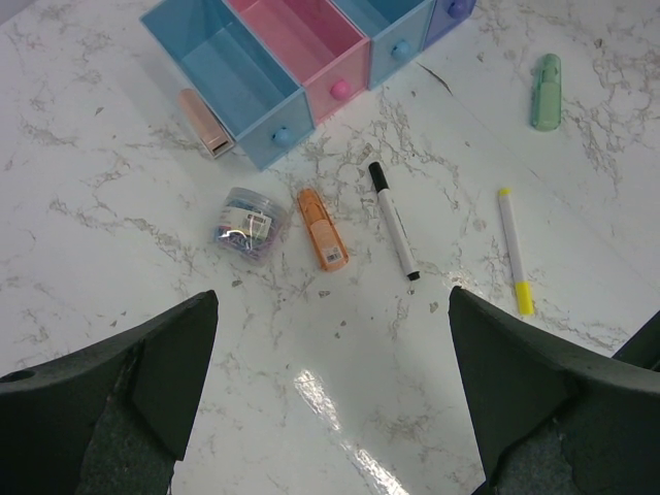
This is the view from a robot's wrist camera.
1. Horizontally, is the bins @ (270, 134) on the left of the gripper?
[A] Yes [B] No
[A] Yes
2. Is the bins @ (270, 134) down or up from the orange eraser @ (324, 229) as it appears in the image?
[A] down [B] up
[B] up
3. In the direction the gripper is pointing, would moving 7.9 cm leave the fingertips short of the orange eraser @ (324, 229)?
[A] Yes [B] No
[A] Yes
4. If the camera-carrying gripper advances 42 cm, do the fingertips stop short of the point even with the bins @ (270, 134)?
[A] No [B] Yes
[A] No
